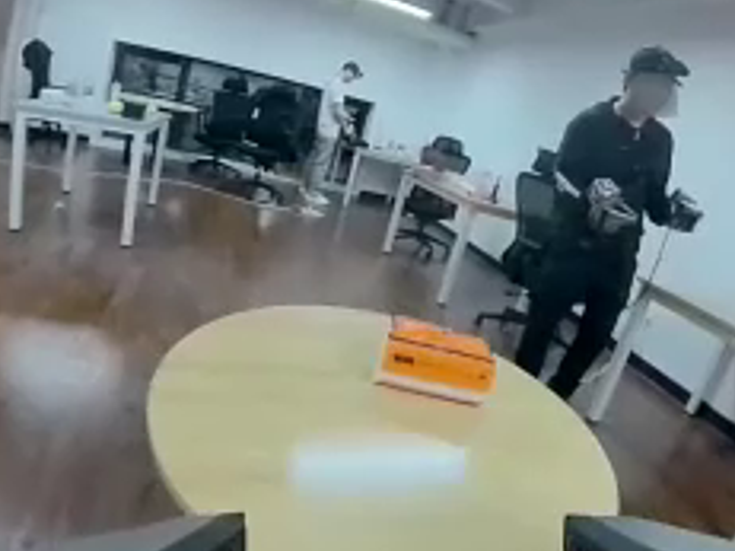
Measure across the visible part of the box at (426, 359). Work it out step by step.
Actual size ≈ 15.3 cm
Endpoints: (384, 349), (495, 377)
Size in pixels = √((495 − 384)² + (377 − 349)²) = 114 px
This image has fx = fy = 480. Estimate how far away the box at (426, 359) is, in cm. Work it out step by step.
Distance from the camera = focal length × actual size ÷ size in pixels = 480 × 15.3 ÷ 114 = 64.4 cm
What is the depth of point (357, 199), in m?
5.809
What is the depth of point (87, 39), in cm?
451.2
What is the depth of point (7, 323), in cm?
153.7
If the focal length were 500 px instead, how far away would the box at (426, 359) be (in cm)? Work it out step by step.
Distance from the camera = focal length × actual size ÷ size in pixels = 500 × 15.3 ÷ 114 = 67.1 cm
